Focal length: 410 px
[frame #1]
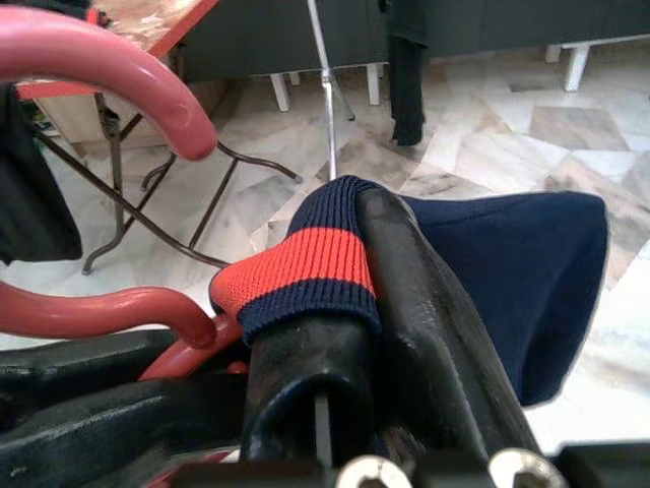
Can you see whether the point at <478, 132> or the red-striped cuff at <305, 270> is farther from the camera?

point at <478, 132>

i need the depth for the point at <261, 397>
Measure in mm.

71

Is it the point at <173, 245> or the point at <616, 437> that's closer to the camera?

point at <616, 437>

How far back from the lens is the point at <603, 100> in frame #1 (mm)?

1416

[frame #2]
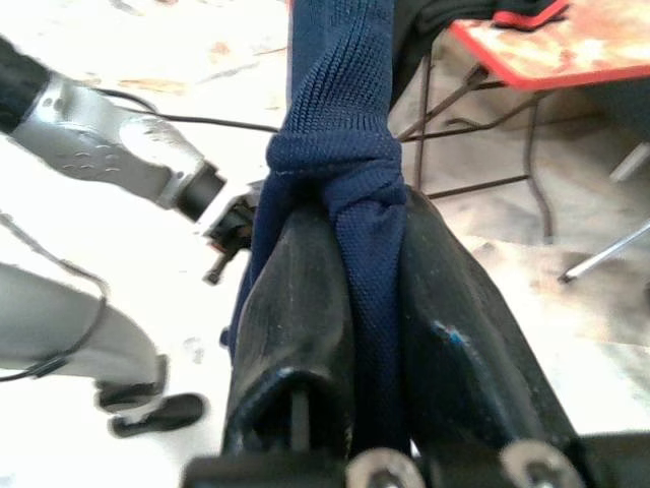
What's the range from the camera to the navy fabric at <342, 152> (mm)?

73

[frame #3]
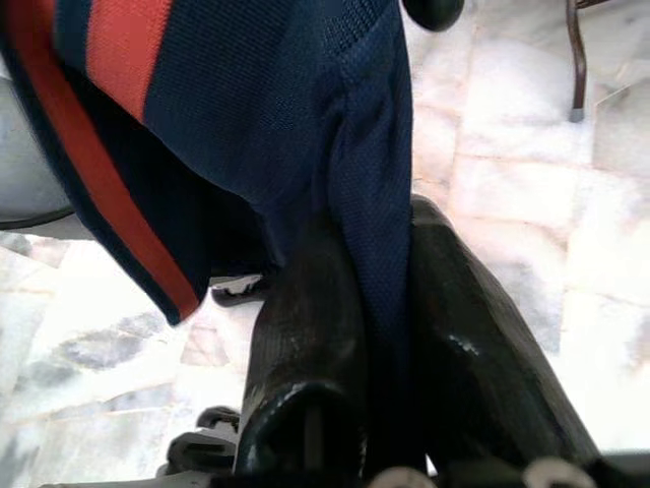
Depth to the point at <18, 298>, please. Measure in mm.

950

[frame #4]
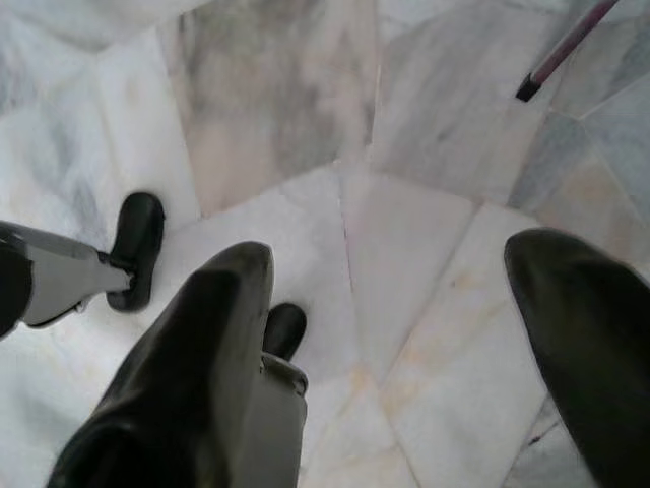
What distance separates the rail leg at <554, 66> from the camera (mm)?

593

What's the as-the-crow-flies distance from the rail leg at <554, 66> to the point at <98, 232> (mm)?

740

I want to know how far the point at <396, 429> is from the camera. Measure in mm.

681

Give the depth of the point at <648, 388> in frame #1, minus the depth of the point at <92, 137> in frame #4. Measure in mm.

156

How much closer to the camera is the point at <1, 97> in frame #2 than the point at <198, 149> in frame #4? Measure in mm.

378

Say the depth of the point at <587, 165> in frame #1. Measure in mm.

1225

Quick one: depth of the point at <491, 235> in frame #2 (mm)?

1278

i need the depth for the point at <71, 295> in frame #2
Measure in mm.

408

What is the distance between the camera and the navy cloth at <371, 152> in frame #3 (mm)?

69

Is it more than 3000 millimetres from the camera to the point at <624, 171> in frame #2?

No

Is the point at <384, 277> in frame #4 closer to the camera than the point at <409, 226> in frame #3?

No

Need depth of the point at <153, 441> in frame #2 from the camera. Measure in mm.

848

